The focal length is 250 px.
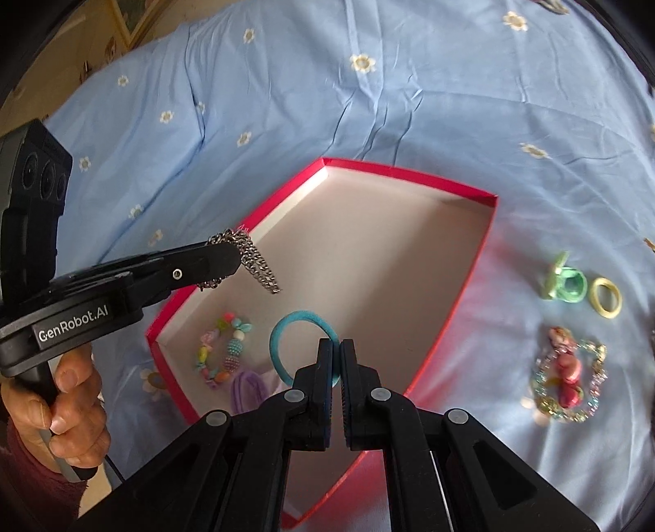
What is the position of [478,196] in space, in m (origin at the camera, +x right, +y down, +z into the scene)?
(0.134, -0.078, 0.194)

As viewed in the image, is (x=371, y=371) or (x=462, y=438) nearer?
(x=462, y=438)

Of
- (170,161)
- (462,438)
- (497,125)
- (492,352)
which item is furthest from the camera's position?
(170,161)

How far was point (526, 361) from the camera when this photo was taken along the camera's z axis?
0.406 ft

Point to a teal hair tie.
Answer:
(286, 326)

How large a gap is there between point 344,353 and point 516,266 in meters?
0.16

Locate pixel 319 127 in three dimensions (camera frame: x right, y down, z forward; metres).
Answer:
(-0.026, -0.294, 0.418)

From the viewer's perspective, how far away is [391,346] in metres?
0.16

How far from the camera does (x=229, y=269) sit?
0.14m

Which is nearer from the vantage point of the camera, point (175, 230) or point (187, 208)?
point (175, 230)

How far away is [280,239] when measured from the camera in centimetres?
25.6

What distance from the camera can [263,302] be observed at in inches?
8.36

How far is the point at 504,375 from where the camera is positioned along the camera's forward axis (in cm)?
12.4

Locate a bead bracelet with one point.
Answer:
[223, 352]

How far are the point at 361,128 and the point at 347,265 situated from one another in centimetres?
30.6

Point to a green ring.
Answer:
(566,284)

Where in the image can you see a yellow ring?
(606, 302)

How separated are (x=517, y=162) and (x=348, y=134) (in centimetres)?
27.9

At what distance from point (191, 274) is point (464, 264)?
0.618 ft

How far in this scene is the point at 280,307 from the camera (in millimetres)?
205

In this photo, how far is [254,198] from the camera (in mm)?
306

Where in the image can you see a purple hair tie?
[247,388]
